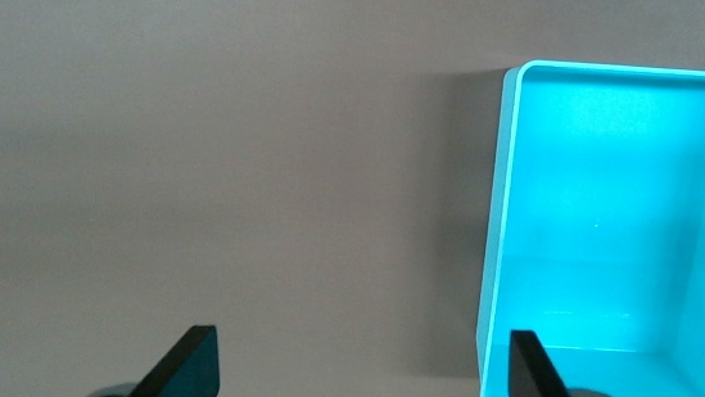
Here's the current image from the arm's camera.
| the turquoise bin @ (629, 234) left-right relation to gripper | Right. |
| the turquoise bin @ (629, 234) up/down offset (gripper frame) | 6.0 cm down. |
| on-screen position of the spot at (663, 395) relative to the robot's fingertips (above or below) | Below. |
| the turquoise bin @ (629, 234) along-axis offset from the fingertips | 34.7 cm. |
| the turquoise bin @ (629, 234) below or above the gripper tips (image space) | Above. |
